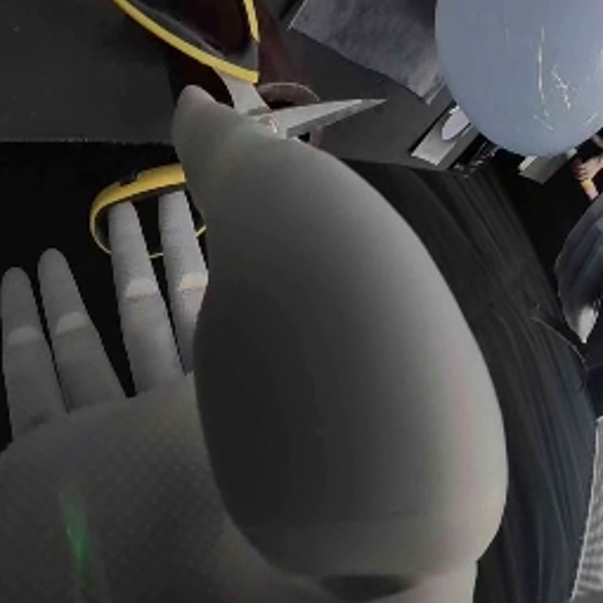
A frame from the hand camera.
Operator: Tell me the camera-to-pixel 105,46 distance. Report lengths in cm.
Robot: 16.6 cm
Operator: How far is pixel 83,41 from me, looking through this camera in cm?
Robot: 15.4 cm
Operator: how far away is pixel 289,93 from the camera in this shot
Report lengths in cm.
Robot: 14.7 cm
